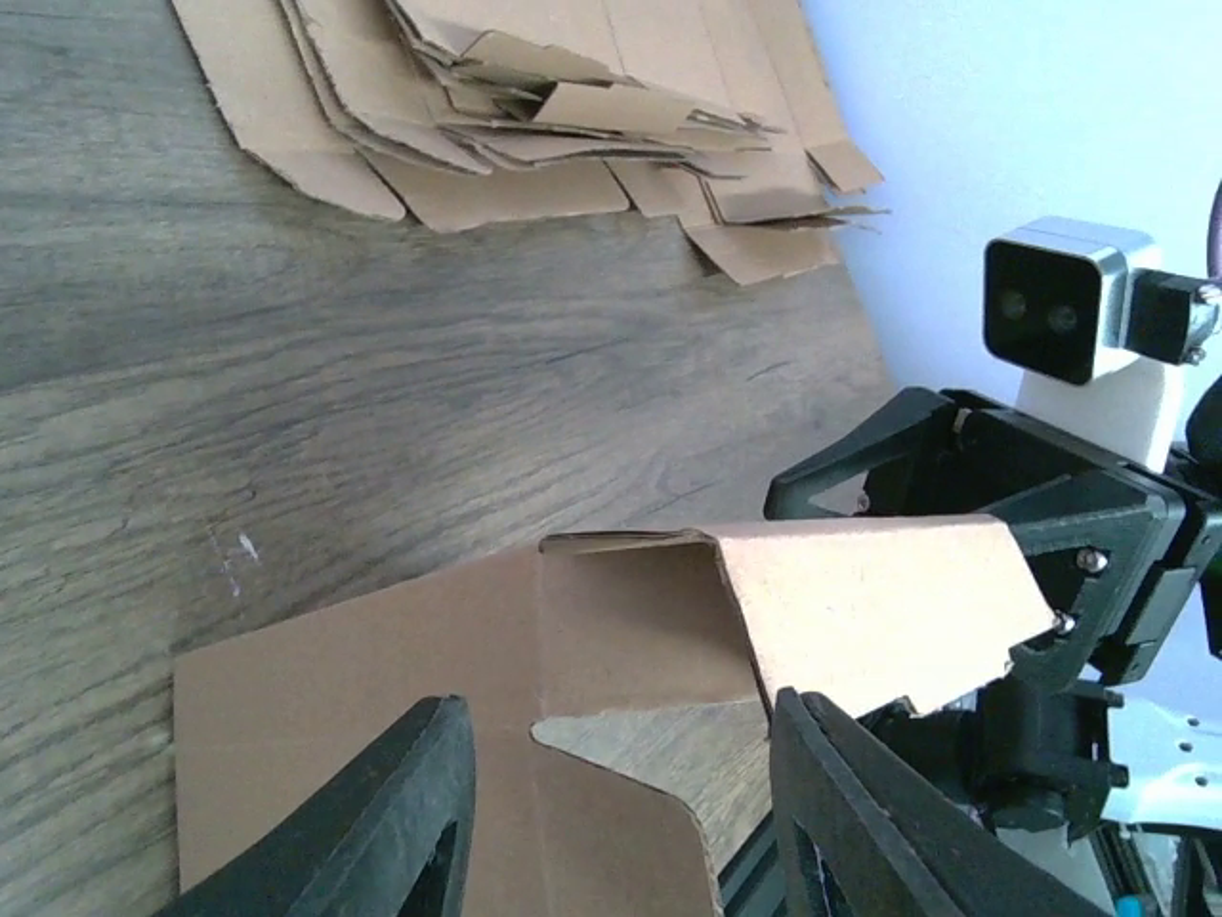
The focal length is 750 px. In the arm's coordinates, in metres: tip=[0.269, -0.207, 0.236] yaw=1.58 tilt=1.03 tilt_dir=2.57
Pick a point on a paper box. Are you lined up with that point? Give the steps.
Paper box: pixel (867, 612)
Going straight down, the gripper lands at: (182, 746)
Error right in the picture ≈ 0.058 m
Error up in the picture ≈ 0.022 m
Picture right, in the arm's axes = (cos(yaw), sin(yaw)) = (cos(1.58), sin(1.58)) = (-0.009, 1.000)
Picture up, in the arm's axes = (-sin(yaw), cos(yaw)) = (-1.000, -0.009)
Move = error right * picture right + error up * picture up = 0.058 * (-0.009, 1.000) + 0.022 * (-1.000, -0.009) = (-0.023, 0.058) m
New position = tip + move = (0.269, -0.207) + (-0.023, 0.058) = (0.246, -0.149) m
Distance to move = sqrt((-0.023)^2 + 0.058^2) = 0.062 m
Lined up (within 0.02 m)? 0.062 >= 0.02, so no
